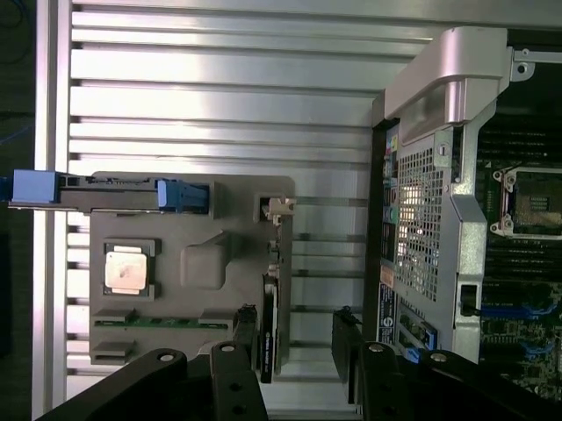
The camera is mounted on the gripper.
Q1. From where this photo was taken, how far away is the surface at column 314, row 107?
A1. about 0.373 m

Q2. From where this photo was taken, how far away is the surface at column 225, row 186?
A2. about 0.369 m

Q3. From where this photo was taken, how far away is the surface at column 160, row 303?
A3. about 0.372 m

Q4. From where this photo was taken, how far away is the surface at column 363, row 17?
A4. about 0.370 m

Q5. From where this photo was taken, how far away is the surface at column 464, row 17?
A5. about 0.370 m

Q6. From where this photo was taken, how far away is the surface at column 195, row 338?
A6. about 0.371 m

